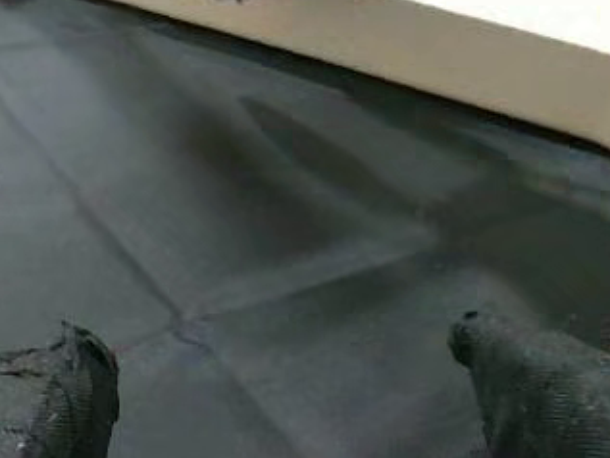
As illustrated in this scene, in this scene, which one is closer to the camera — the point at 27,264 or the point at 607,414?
the point at 607,414

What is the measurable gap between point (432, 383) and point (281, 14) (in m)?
0.211

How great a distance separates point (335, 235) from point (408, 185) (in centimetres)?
4.4

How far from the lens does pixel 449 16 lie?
0.321 meters

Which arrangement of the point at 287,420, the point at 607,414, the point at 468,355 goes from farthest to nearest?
the point at 287,420 → the point at 468,355 → the point at 607,414

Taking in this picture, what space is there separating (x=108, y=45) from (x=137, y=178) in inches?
4.44

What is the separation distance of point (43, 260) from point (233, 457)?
3.48 inches

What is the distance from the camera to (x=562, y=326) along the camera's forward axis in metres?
0.224

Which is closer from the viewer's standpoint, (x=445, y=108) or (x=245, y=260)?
(x=245, y=260)

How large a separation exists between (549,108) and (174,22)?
0.588ft

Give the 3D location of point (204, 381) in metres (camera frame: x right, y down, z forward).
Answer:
(-0.025, 0.038, 0.192)

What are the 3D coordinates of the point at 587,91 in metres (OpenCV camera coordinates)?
(0.106, -0.052, 0.310)

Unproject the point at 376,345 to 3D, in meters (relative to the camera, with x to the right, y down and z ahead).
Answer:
(0.019, 0.031, 0.209)

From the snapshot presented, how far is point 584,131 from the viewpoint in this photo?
318 mm

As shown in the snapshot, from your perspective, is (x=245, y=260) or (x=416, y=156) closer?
(x=245, y=260)

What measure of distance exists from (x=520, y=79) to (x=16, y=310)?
0.215 meters

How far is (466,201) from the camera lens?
275 millimetres

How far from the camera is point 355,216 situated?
0.261m

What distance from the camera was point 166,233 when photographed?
9.48 inches

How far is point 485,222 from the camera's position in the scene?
266 millimetres

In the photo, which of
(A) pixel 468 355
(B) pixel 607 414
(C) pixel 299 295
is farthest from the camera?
(C) pixel 299 295

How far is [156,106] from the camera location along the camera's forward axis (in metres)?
0.308

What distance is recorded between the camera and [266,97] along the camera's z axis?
32.7 centimetres
